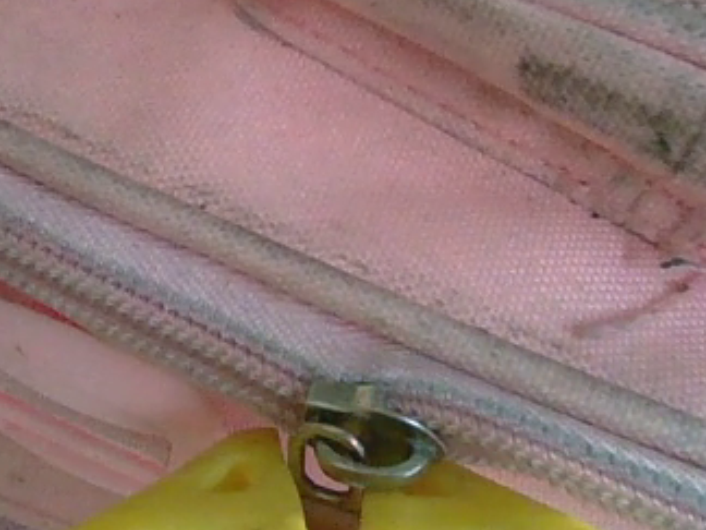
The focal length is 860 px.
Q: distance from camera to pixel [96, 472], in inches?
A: 4.2 in
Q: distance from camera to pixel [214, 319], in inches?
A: 3.3 in
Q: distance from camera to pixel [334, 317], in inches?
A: 3.4 in
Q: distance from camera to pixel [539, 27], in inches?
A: 3.3 in
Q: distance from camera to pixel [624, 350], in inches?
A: 3.4 in
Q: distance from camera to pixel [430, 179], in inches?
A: 3.6 in
